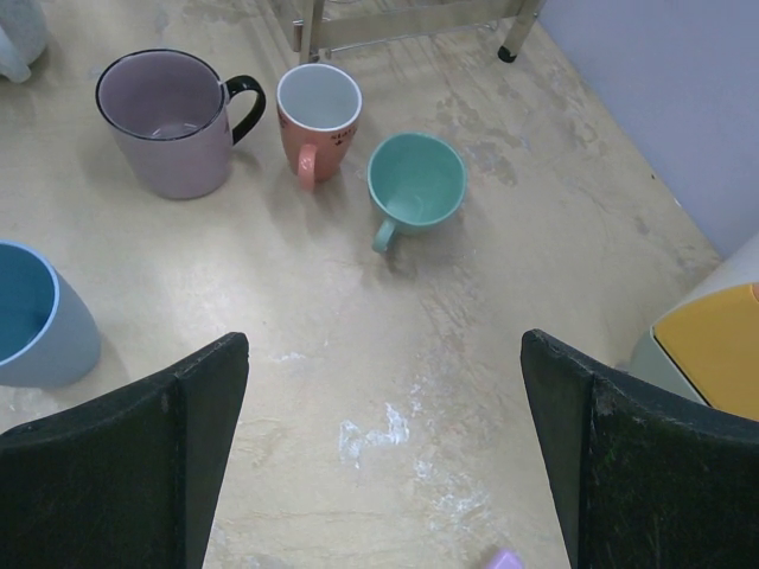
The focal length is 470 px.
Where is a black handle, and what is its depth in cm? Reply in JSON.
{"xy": [241, 83], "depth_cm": 37.1}
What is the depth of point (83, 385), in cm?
34.0
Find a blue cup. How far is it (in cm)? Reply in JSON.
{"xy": [49, 331], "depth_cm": 25.4}
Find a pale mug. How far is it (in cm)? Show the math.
Location: (320, 100)
Endpoints: (317, 65), (324, 181)
Span in the image = √((324 − 317)² + (181 − 65)²) = 116 px
Physical span ≈ 9.8 cm
Depth = focal length × physical span ÷ span in the image = 470 × 9.8 ÷ 116 = 39.7 cm
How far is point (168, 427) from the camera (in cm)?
9.6
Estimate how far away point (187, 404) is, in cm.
10.4
